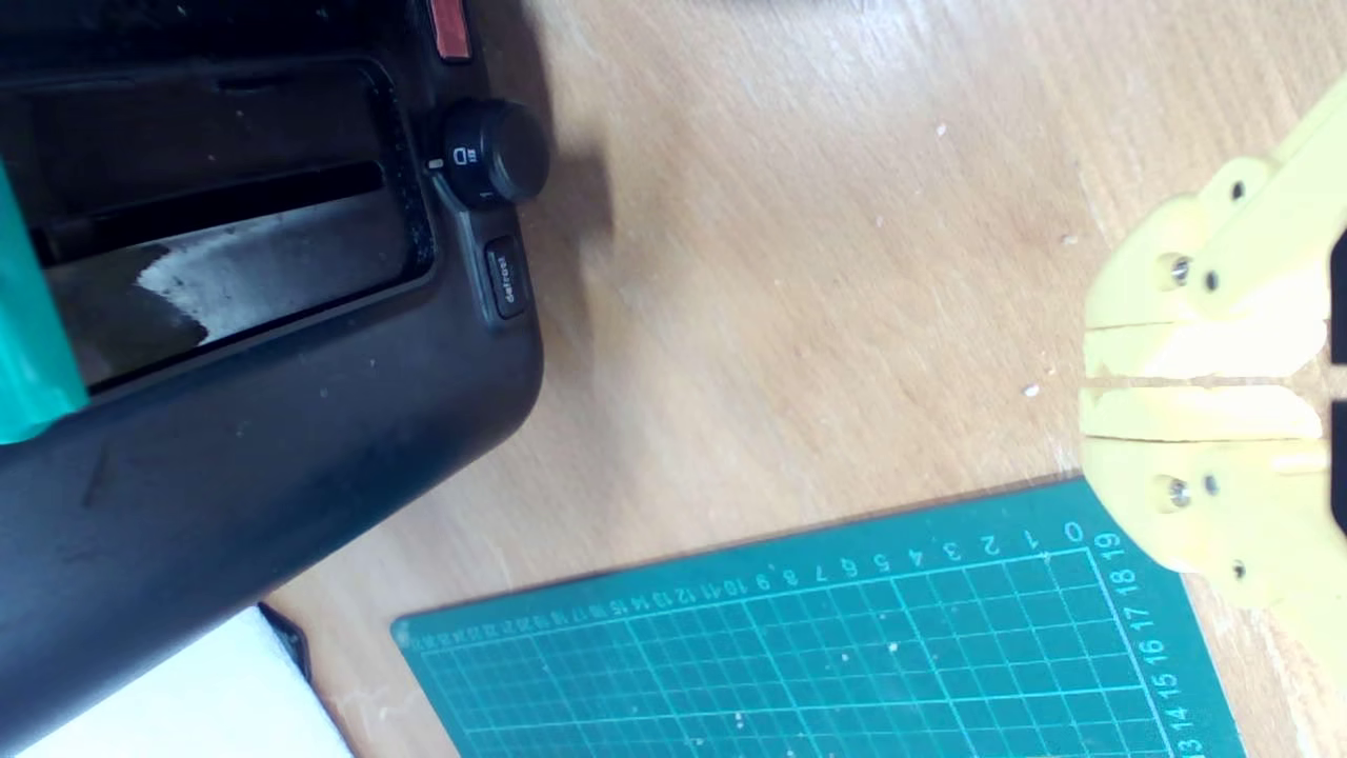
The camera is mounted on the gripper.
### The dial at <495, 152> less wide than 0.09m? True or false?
true

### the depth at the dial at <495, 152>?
259mm

